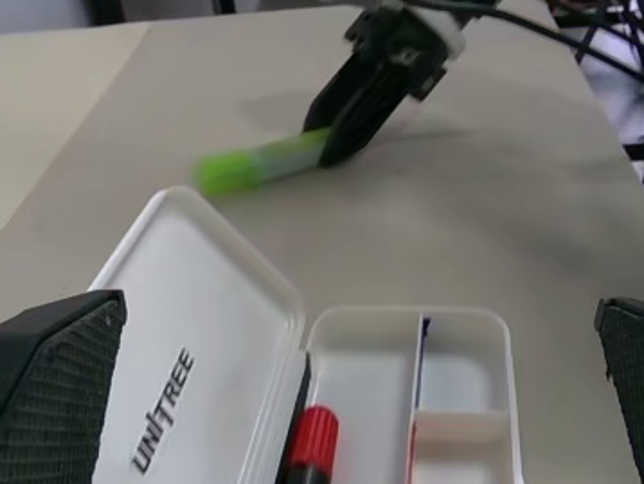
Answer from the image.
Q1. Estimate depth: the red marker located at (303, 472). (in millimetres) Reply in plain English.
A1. The red marker located at (303, 472) sits about 249mm away.

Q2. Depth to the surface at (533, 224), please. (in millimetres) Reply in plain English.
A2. That's 386mm.

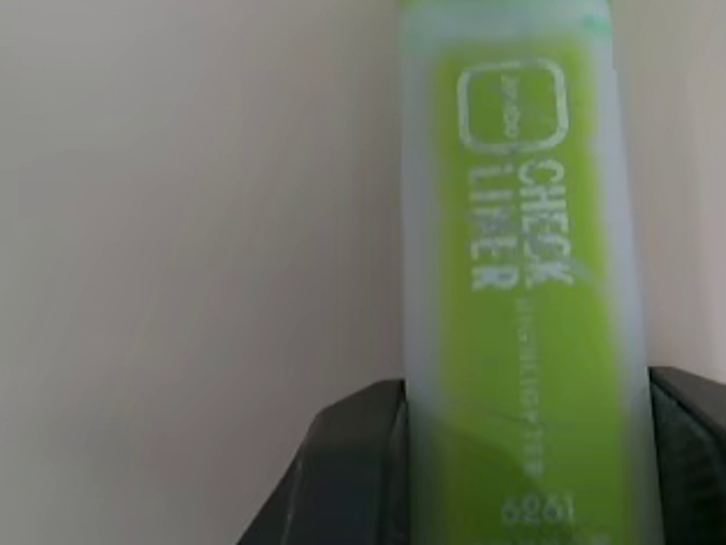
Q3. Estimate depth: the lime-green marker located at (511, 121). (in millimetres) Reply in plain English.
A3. The lime-green marker located at (511, 121) sits about 90mm away.

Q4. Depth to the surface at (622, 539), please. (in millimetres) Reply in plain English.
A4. That's 77mm.

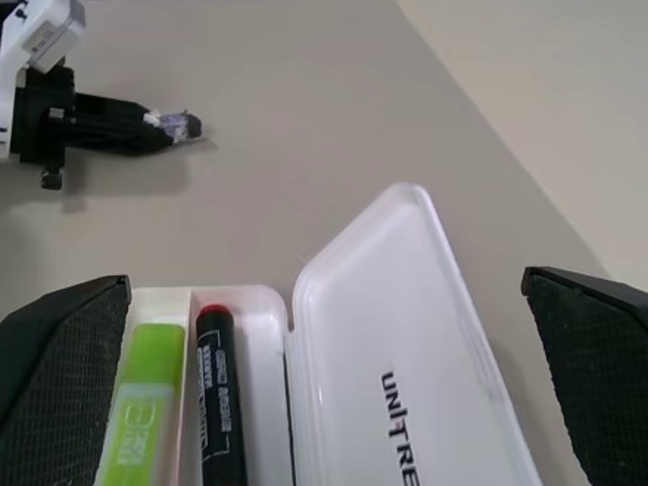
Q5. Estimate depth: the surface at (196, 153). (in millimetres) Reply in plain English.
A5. The surface at (196, 153) sits about 406mm away.

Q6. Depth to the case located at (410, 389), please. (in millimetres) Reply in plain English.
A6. That's 207mm.

